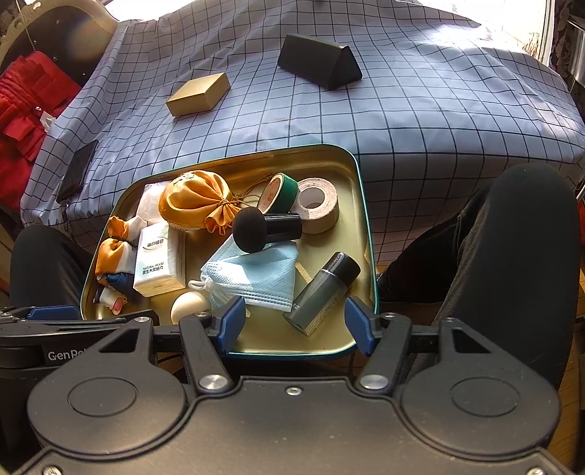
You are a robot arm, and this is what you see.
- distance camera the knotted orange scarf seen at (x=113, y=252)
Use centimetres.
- approx. 24.6 centimetres
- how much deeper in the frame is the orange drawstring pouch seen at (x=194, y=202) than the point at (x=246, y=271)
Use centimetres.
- approx. 3.8 centimetres
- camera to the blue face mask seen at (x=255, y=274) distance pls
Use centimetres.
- approx. 21.3 centimetres
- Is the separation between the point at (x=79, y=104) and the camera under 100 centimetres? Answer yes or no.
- yes
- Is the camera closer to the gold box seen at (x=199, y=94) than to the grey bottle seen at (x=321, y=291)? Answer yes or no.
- no
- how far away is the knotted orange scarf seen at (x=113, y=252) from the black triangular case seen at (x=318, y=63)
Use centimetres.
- approx. 39.1 centimetres
